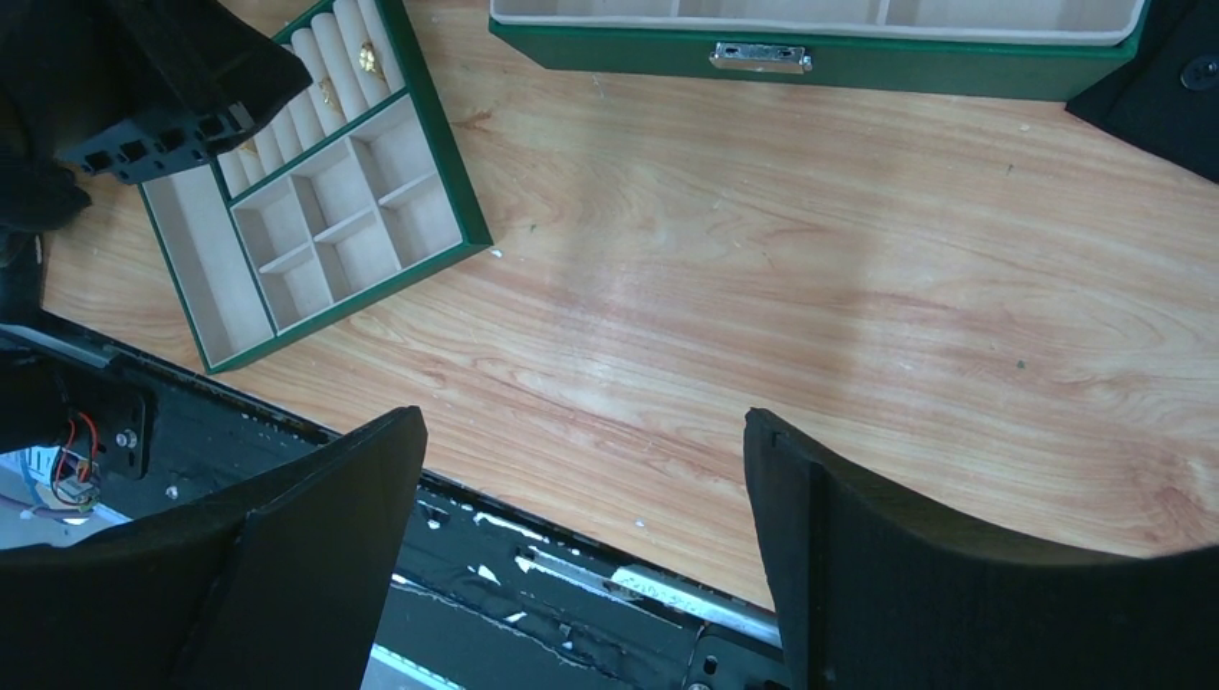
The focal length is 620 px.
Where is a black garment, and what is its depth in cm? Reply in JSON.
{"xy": [1153, 104], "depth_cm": 22.9}
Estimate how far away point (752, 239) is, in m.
0.290
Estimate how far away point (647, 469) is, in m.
0.323
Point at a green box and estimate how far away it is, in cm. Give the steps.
Location: (1005, 71)
Edges: (518, 50), (1136, 50)
Apparent size = 1136 - 518 = 618 px
True size ≈ 22.7 cm
Depth = focal length × true size / apparent size = 620 × 22.7 / 618 = 22.8 cm
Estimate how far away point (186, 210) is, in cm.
40.8
